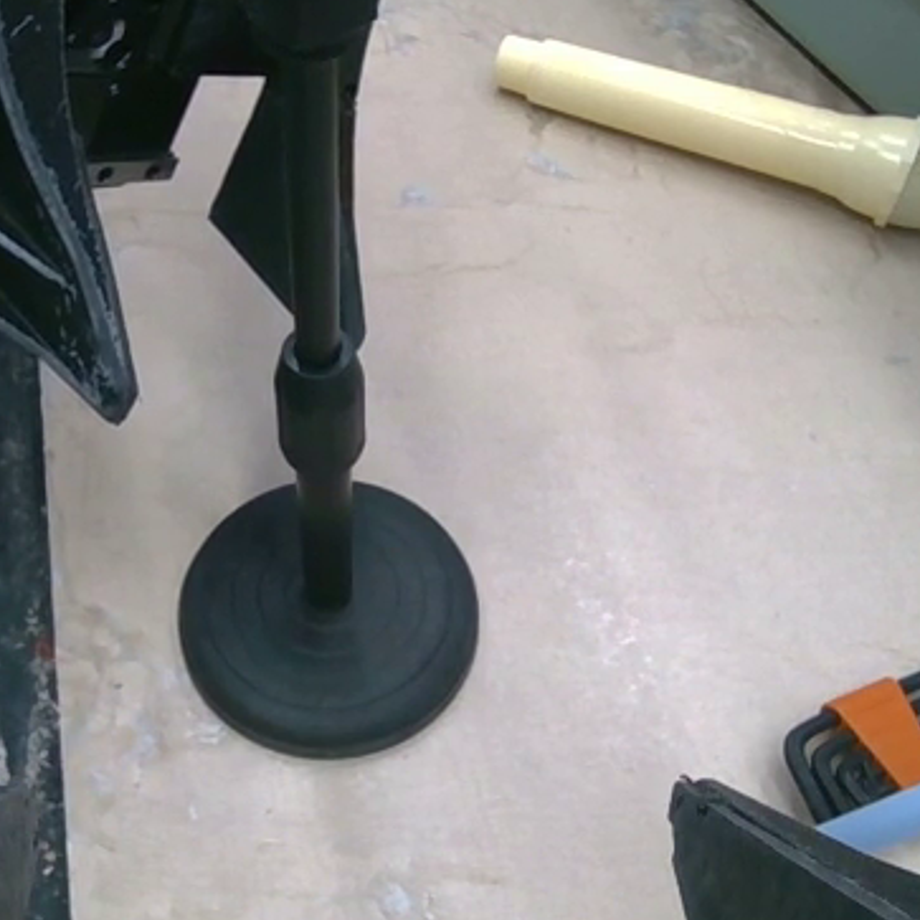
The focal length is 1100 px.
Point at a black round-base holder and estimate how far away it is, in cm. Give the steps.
Location: (323, 680)
Edges: (181, 622), (477, 622)
Span in pixels = 477 − 181 = 296 px
Real span ≈ 10.6 cm
Depth = focal length × real span ÷ span in pixels = 1100 × 10.6 ÷ 296 = 39.4 cm
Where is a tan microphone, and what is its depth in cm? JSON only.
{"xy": [890, 166], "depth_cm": 49.1}
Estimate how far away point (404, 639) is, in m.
0.389
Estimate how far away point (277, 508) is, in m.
0.425
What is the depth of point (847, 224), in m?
0.526
